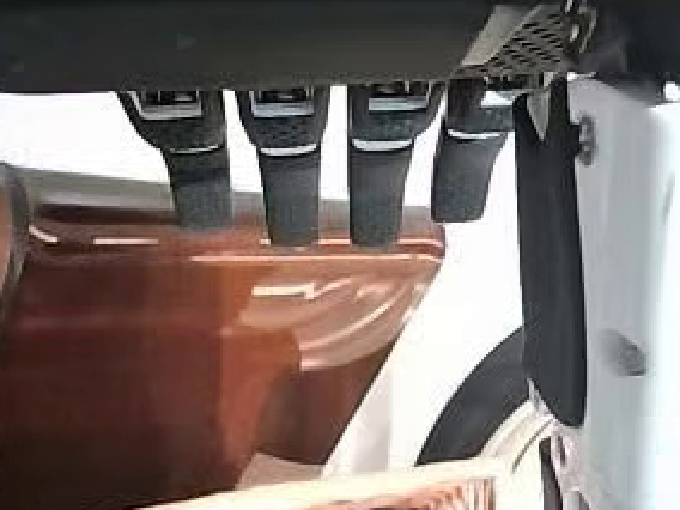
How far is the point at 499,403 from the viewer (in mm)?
543

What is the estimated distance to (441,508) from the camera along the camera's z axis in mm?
395

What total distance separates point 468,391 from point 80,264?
0.35m

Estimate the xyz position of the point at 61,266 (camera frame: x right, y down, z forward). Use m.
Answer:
(-0.115, 0.005, 0.313)

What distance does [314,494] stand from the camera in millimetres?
327

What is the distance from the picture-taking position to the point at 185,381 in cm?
41.7

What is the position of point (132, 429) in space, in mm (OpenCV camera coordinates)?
(-114, 96, 412)

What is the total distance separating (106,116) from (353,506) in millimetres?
505

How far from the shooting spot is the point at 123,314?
1.159 feet

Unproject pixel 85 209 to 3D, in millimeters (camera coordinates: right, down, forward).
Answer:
(-106, -18, 316)

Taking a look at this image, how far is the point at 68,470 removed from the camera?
397 millimetres

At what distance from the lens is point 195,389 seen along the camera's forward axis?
0.43 m

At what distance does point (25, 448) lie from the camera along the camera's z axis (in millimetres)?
365

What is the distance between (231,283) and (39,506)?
15.6 centimetres

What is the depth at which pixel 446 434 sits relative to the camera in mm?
570
